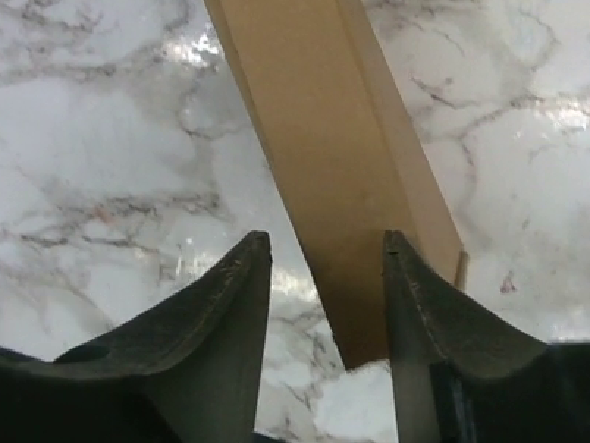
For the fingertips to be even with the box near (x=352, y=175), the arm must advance 0.016 meters.
